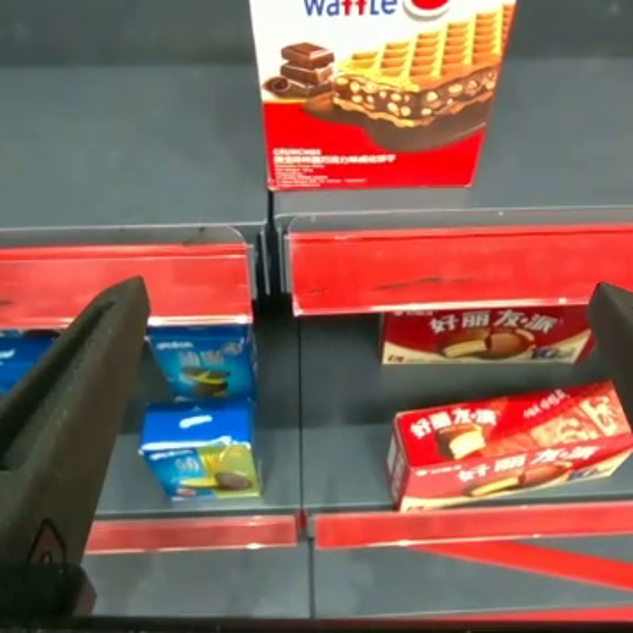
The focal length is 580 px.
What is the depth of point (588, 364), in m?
0.697
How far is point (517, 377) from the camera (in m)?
0.693
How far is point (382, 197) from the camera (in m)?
0.280
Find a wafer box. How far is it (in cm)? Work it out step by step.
Pixel: (378, 67)
Edges: (262, 94), (493, 94)
Apparent span = 493 - 262 = 231 px
Physical span ~ 9.8 cm
Distance from the camera = focal length * physical span / apparent span = 580 * 9.8 / 231 = 24.6 cm
